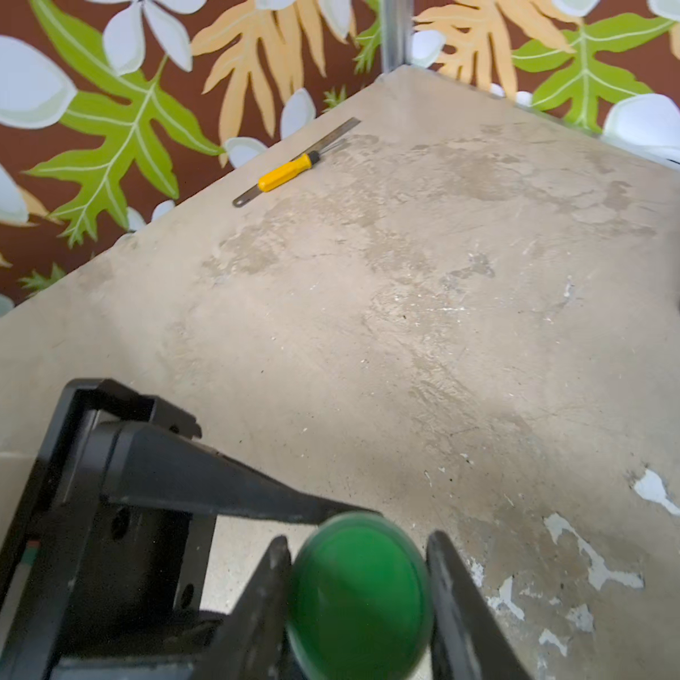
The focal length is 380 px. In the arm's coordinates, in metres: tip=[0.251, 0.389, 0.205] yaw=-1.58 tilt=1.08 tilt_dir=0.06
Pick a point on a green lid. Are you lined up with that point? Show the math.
Green lid: at (361, 598)
Going straight down, the gripper lands at: (356, 557)
Error right in the image ≈ 0.002 m
Error up in the image ≈ -0.008 m
Image right, in the arm's axes = (cos(yaw), sin(yaw)) = (cos(-1.58), sin(-1.58)) = (-0.009, -1.000)
Image up, in the arm's axes = (-sin(yaw), cos(yaw)) = (1.000, -0.009)
Move = error right × image right + error up × image up = 0.002 × (-0.009, -1.000) + (-0.008) × (1.000, -0.009) = (-0.008, -0.002) m
Target = tip + move = (0.251, 0.389) + (-0.008, -0.002) = (0.243, 0.387) m
Distance to move = √((-0.008)² + (-0.002)²) = 0.008 m
Lined up (within 0.02 m)? 0.008 < 0.02, so yes
